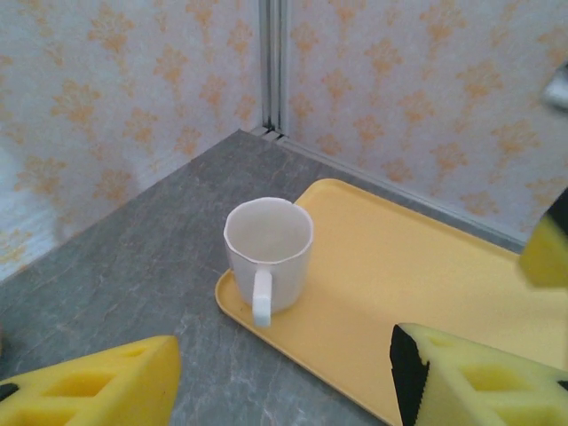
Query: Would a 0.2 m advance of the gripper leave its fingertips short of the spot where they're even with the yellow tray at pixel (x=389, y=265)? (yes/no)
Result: Yes
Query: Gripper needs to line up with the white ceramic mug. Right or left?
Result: Left
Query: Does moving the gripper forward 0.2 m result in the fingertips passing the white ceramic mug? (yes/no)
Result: No
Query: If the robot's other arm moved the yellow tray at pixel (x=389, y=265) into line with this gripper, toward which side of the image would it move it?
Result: Left
